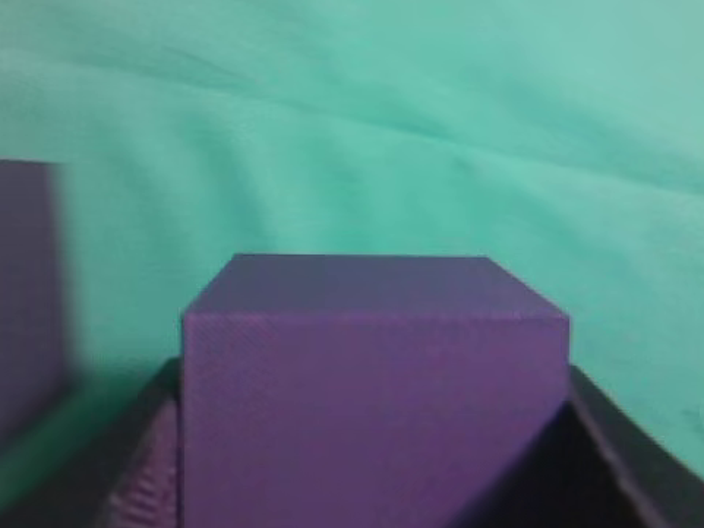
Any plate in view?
no
